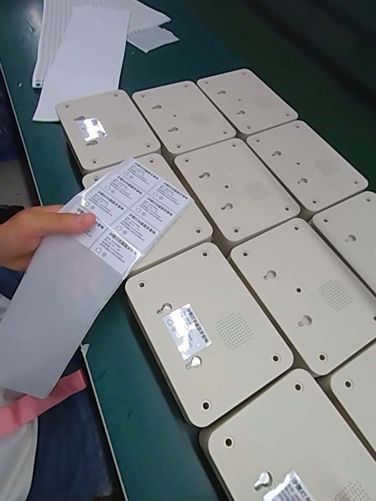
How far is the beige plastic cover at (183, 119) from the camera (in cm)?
38.9
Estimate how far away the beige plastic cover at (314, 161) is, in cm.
35.9
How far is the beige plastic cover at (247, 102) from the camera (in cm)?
41.7
